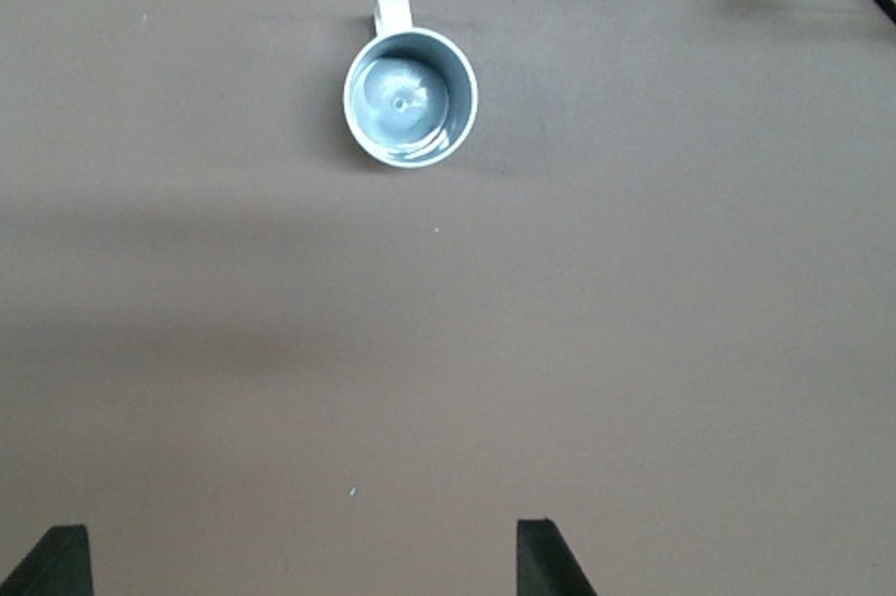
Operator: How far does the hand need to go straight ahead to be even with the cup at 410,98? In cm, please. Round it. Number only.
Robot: 38
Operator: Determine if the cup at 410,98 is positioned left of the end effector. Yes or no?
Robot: No.
